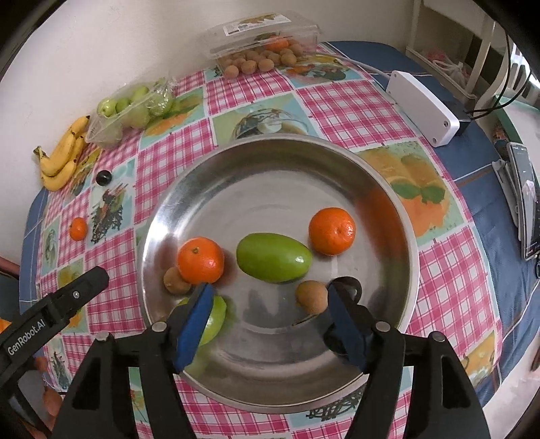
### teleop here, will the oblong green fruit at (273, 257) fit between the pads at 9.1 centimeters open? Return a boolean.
true

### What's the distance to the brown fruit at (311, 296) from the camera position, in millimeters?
141 millimeters

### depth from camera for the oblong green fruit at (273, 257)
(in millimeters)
145 millimeters

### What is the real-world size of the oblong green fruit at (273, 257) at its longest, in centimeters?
6 centimeters

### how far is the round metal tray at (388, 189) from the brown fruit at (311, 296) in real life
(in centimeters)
10 centimeters

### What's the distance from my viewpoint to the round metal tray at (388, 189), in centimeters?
15 centimeters

